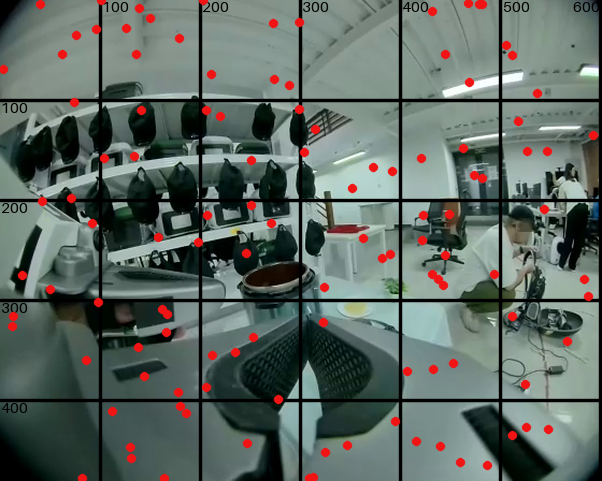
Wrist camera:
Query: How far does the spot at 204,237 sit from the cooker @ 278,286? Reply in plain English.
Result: Best guess: 0.60 m.
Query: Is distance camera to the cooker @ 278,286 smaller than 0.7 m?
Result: yep
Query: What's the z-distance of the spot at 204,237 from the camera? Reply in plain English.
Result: Maybe 0.80 m.
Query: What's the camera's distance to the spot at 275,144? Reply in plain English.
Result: Its depth is about 1.49 m.
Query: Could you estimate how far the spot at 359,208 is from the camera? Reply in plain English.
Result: It's about 4.80 m away.
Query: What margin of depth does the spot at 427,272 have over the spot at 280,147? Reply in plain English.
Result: Around 0.51 m deeper.
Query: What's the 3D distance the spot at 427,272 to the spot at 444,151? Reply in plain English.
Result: The distance is about 3.10 m.
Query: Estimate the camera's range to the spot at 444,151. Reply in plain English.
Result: Depth: 2.74 m.
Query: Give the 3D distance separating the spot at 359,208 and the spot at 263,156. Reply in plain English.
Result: ~4.39 m
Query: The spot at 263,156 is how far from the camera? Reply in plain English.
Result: About 0.95 m.
